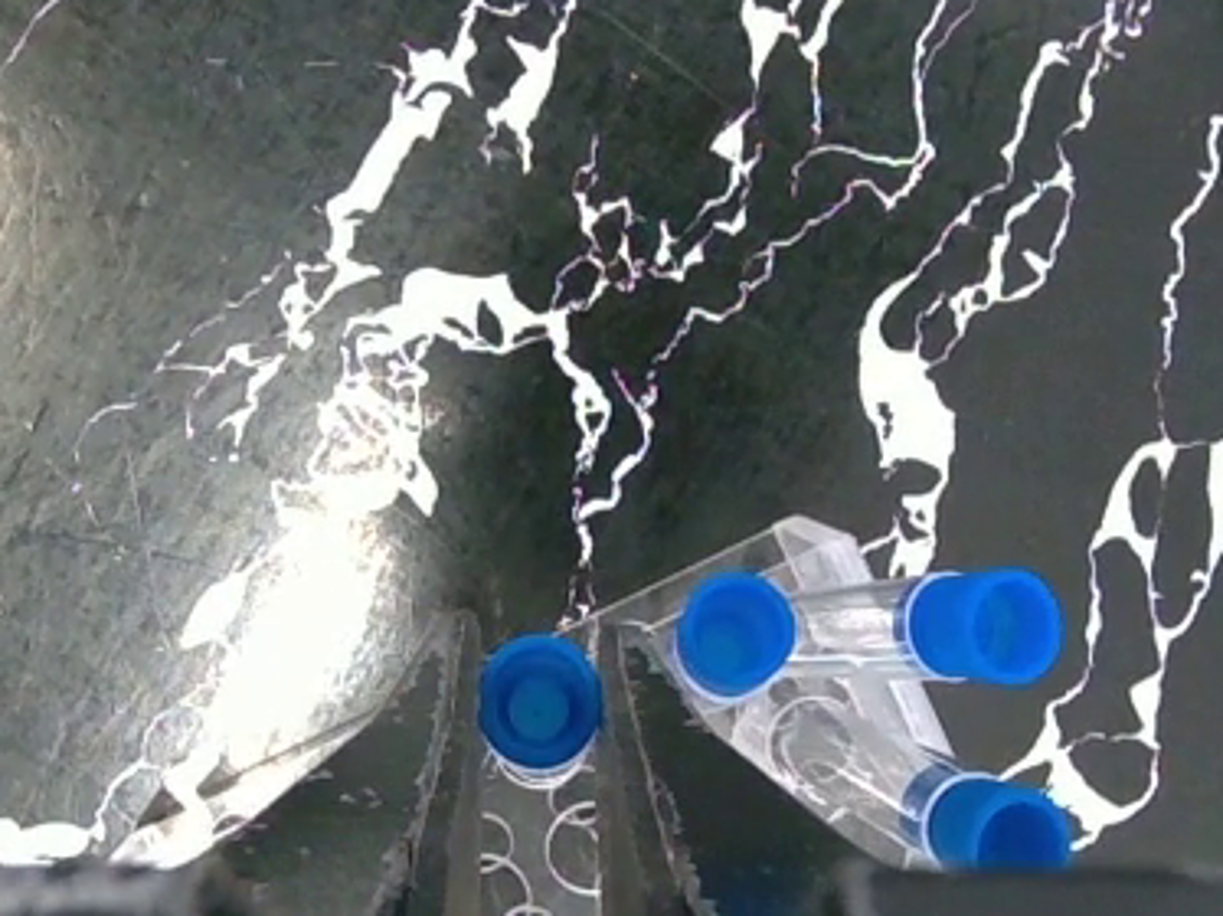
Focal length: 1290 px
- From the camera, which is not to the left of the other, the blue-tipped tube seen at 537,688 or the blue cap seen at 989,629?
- the blue cap
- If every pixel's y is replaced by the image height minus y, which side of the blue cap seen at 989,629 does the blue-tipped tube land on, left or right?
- left
